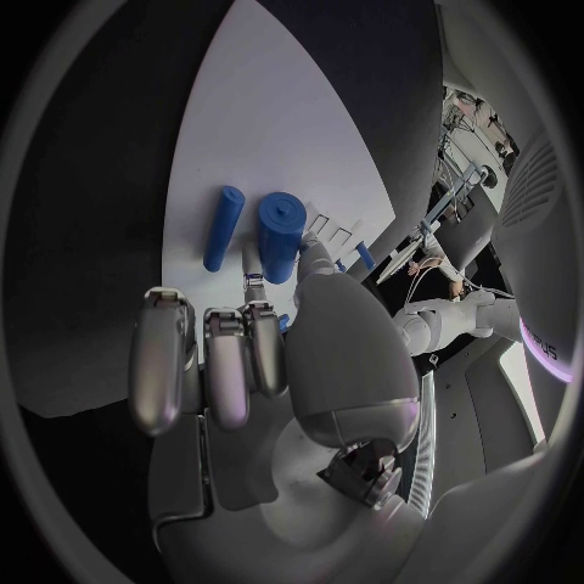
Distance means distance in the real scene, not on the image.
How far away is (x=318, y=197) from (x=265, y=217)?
0.213ft

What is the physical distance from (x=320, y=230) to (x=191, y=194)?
119 mm

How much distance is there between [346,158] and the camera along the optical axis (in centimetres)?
12.0

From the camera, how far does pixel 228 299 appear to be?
0.183 m

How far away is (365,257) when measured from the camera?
0.865ft

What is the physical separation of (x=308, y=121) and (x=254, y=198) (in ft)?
0.180

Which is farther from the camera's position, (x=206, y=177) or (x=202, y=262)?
(x=202, y=262)

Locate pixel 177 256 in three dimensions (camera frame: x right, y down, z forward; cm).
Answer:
(-7.7, -2.0, 9.9)

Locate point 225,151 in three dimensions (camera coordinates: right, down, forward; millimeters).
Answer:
(-32, -59, 71)

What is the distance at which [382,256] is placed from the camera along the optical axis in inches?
21.65

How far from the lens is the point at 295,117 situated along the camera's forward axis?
75 mm

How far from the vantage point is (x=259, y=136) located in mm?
75

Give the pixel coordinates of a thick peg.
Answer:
[279, 237]

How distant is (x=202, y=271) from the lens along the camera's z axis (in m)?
0.127

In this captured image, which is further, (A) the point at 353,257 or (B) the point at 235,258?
(A) the point at 353,257

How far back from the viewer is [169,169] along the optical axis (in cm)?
6.4

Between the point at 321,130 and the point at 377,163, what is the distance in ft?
0.335

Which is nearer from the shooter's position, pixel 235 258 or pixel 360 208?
pixel 235 258

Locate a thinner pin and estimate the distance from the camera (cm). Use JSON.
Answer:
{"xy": [223, 226], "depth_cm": 9.0}
